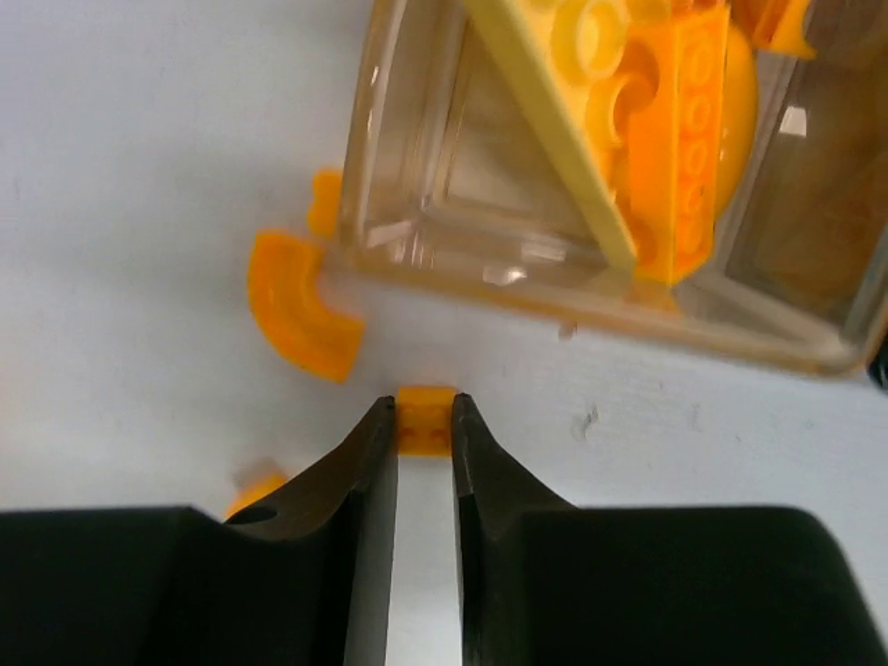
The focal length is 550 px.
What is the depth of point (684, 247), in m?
0.109
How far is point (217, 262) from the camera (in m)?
0.146
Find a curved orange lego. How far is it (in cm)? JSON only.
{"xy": [315, 339], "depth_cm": 14.5}
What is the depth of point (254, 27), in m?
0.130
